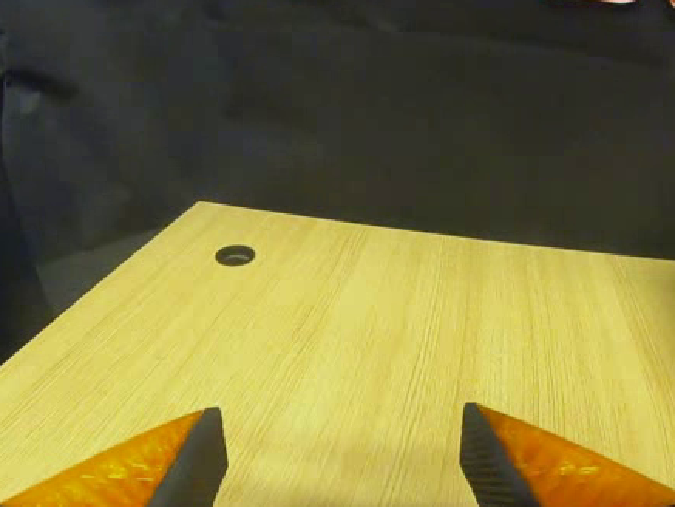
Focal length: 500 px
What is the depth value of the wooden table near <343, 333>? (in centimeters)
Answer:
48.9
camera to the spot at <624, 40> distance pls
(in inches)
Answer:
15.9
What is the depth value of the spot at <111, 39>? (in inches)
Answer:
19.9
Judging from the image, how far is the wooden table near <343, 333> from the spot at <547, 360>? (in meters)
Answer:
0.206
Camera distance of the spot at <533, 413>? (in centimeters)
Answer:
39.0
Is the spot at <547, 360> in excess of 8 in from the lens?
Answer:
Yes.
